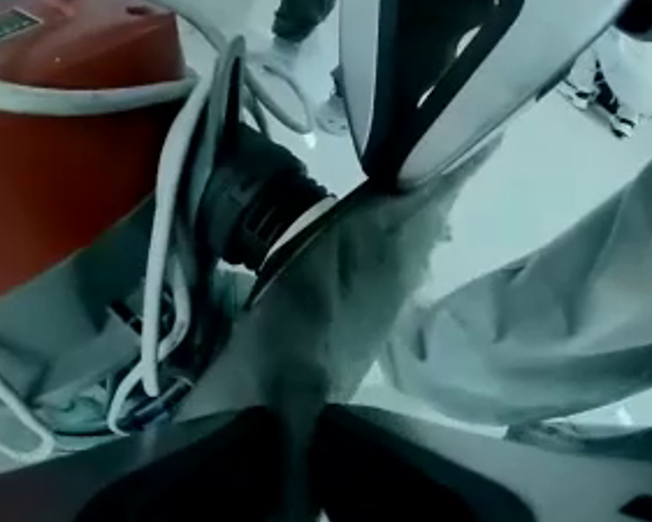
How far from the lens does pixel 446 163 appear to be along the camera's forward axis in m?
0.121

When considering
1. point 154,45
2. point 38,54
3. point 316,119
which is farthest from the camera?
point 316,119

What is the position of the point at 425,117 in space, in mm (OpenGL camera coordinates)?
(36, 50, -117)

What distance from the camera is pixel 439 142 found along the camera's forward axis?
4.61 inches

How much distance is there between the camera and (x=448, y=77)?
0.358 feet

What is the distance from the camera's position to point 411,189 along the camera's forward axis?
0.438 feet

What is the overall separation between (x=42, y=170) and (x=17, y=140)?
0.014 meters

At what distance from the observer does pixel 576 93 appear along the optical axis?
1355mm

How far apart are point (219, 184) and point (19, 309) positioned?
10.1 cm

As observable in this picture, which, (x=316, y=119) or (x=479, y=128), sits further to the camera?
(x=316, y=119)

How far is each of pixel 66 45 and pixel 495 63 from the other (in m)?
0.148

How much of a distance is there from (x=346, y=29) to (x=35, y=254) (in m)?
0.148

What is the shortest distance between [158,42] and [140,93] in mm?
27

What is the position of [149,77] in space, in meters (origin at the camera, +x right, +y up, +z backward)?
(-0.068, 0.073, -0.117)

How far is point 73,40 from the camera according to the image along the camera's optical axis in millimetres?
94

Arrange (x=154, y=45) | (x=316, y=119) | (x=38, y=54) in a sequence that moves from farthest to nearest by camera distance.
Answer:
1. (x=316, y=119)
2. (x=154, y=45)
3. (x=38, y=54)

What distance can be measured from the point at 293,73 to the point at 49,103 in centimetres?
89.9

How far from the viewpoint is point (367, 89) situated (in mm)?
120

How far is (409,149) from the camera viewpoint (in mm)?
123

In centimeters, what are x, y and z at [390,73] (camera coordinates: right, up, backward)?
(2.5, 6.8, -11.7)

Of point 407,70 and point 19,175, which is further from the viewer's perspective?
point 407,70

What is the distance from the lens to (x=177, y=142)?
0.407 ft
